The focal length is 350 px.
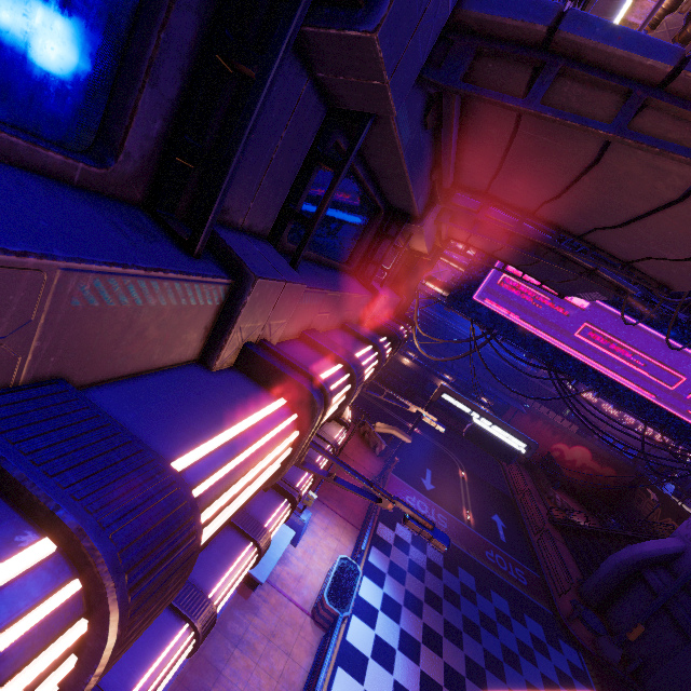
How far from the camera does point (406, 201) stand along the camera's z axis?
561cm

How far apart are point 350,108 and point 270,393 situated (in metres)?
2.36

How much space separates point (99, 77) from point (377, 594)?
53.9 feet

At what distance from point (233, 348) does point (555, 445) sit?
144 ft

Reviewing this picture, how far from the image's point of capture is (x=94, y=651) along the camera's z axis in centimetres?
107

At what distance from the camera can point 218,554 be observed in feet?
20.9

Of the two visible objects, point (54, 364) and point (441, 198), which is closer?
point (54, 364)

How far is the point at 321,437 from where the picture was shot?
11797 mm

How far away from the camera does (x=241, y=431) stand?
201cm

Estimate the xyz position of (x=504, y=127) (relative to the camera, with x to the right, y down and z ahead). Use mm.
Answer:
(1769, -2417, 3838)

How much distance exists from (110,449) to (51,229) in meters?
0.87

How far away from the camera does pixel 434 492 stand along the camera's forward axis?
2300 cm

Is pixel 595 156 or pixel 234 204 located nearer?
pixel 234 204

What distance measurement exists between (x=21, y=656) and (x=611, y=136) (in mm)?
4063

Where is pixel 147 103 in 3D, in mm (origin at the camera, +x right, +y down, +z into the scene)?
(-989, -1210, 1725)

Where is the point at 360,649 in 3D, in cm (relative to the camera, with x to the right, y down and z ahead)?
(48, 995, 1131)

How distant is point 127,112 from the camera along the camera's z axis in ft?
5.59

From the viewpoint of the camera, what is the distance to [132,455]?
4.45ft

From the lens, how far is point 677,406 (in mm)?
15242

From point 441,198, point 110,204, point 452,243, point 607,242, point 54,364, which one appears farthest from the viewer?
point 452,243

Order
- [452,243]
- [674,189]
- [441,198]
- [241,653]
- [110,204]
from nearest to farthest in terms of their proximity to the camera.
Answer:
[110,204] < [674,189] < [441,198] < [241,653] < [452,243]

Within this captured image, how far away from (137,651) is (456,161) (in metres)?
8.20

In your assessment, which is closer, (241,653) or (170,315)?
(170,315)
